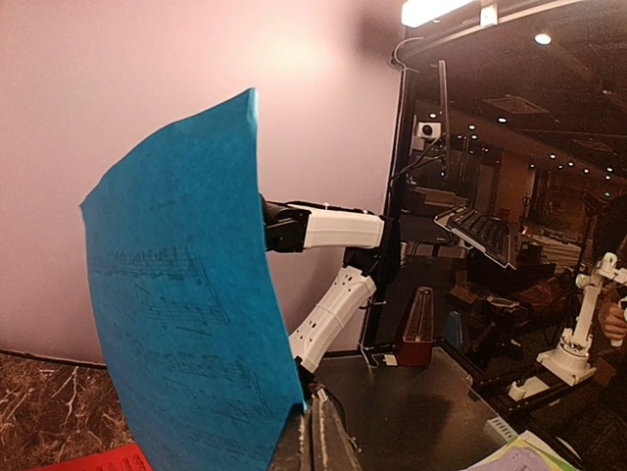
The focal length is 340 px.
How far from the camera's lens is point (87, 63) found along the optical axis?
52.5 centimetres

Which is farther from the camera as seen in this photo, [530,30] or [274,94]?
[274,94]

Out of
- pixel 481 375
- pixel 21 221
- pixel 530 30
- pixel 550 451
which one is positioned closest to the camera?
pixel 530 30

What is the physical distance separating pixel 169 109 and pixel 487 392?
0.950 m

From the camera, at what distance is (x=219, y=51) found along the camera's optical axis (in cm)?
59.1

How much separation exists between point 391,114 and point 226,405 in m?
0.724

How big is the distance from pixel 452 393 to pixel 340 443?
2.499 feet

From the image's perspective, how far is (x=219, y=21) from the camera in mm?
572

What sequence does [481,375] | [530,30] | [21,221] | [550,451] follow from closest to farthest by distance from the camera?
1. [530,30]
2. [550,451]
3. [21,221]
4. [481,375]

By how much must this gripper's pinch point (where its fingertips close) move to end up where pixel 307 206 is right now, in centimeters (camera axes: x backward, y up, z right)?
(-38.2, 9.7, 0.1)

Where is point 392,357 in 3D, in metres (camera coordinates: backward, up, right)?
(-0.814, -0.312, 0.226)

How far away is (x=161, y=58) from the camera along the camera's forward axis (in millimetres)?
565

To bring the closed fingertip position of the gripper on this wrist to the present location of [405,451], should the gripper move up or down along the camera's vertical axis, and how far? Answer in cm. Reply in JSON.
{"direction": "down", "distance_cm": 33.4}

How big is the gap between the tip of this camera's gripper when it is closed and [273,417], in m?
0.012

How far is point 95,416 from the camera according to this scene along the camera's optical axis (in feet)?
1.557

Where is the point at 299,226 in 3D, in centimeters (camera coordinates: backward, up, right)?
(-41.7, 1.3, -0.7)

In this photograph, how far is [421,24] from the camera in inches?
19.16

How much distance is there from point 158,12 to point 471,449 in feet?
3.479

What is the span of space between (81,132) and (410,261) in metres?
0.792

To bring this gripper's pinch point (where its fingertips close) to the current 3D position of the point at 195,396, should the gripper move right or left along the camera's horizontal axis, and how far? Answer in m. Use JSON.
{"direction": "left", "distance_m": 0.045}

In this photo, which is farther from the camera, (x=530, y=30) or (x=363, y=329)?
(x=363, y=329)

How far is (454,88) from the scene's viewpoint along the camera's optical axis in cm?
55.4

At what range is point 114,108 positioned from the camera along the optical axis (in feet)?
1.862

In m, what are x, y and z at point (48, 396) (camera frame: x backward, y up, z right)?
(-0.476, -0.315, -0.506)

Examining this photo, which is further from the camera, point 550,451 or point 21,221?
point 21,221

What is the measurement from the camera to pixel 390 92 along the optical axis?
695mm

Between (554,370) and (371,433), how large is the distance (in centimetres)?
57.5
